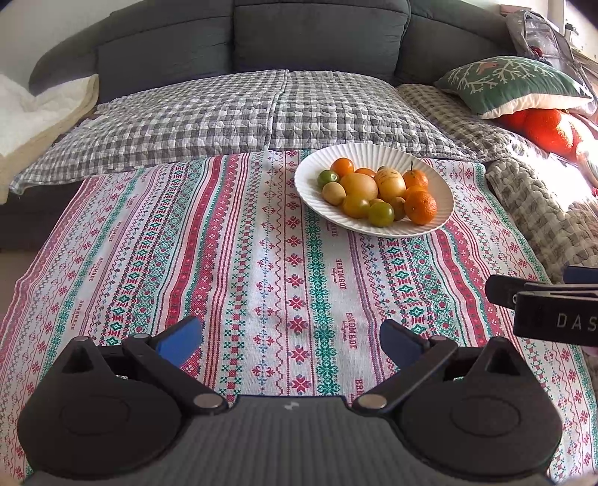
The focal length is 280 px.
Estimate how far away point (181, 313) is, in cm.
25.8
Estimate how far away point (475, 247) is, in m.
0.30
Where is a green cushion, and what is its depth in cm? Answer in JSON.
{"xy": [501, 85], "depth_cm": 38.6}
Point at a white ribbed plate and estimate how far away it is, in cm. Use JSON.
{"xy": [370, 156], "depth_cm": 39.9}
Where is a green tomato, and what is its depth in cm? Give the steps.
Position in the image: (381, 215)
Endpoints: (367, 214), (394, 214)
Size in pixels = 394 − 367 = 27 px
Real size ≈ 2.9 cm
Distance = focal length × real size / size in pixels = 280 × 2.9 / 27 = 30.1 cm
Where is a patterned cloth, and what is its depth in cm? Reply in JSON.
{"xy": [219, 240], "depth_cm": 31.8}
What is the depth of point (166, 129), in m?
0.46
